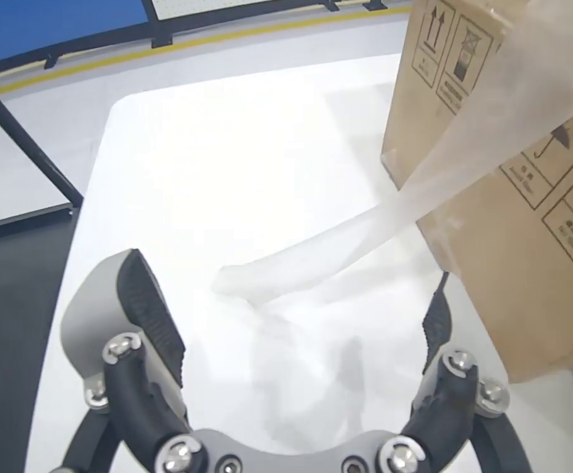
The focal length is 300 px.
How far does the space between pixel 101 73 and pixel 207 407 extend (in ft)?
7.24

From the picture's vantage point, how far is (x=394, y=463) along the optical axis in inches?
2.10

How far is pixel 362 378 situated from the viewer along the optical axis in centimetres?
20.1

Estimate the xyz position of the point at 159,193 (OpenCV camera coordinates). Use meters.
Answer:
(-0.135, -0.046, 0.322)

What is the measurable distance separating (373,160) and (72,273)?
1.050ft

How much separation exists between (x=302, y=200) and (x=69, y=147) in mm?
1578

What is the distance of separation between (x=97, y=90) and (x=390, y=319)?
6.747 ft

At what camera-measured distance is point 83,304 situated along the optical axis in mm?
79

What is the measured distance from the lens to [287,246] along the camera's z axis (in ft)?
0.89

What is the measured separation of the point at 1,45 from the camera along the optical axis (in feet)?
5.67

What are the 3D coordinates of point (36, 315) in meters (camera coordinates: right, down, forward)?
(-0.417, 0.130, 0.476)

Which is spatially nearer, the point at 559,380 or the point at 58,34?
the point at 559,380

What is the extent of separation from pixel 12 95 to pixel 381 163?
2.36m

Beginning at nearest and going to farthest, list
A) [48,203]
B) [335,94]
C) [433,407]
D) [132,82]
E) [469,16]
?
[433,407] < [469,16] < [335,94] < [48,203] < [132,82]

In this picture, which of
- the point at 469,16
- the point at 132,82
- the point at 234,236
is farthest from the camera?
the point at 132,82

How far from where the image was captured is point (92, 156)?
53.97 inches

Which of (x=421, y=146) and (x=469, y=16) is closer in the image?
(x=469, y=16)

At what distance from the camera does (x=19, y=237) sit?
0.58 m

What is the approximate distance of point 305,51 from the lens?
1.81 metres

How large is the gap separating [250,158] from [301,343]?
216 mm

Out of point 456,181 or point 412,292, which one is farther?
point 412,292

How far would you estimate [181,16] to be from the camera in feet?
6.34

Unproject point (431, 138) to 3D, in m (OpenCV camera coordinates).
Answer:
(0.105, -0.072, 0.222)
